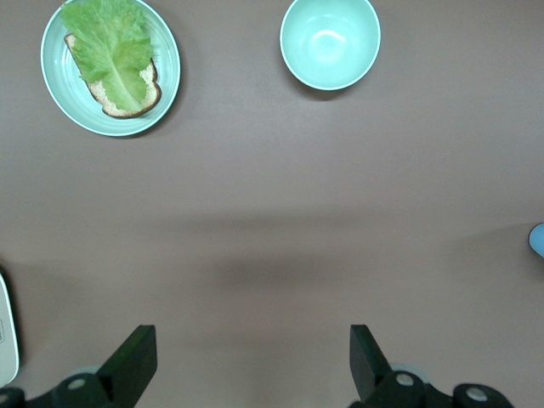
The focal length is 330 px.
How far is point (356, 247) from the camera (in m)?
0.549
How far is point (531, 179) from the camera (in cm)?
52.9
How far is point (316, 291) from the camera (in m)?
0.563
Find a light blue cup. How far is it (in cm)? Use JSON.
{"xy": [329, 37], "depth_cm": 48.0}
